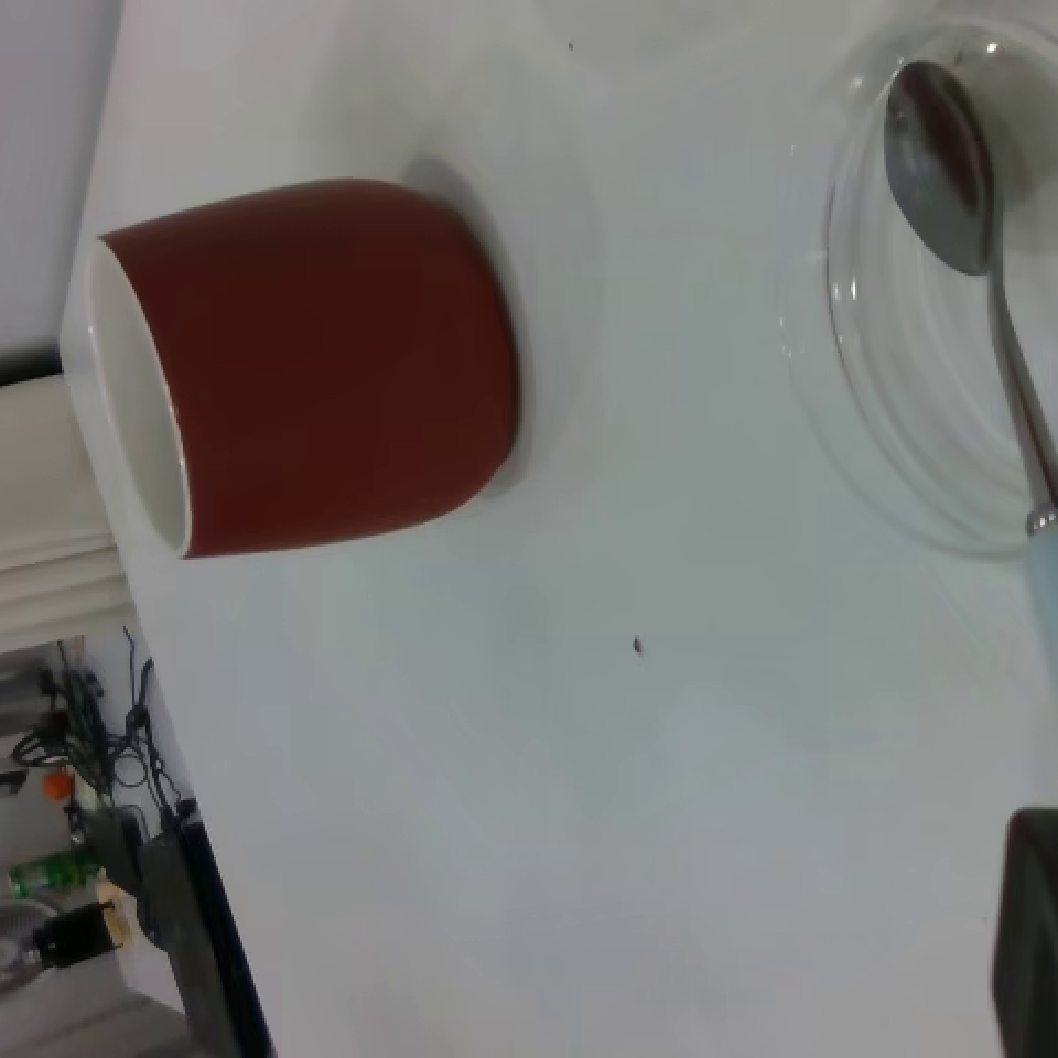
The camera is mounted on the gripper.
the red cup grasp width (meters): 0.11
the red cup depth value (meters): 0.31
